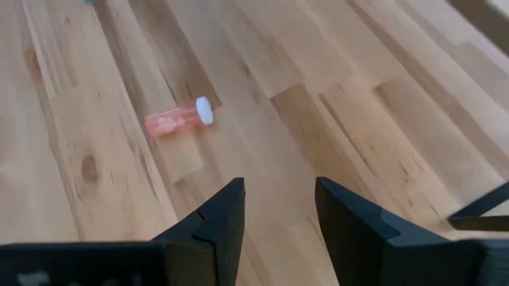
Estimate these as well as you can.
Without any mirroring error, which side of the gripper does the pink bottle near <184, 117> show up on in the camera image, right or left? left
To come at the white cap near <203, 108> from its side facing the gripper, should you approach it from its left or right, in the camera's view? right
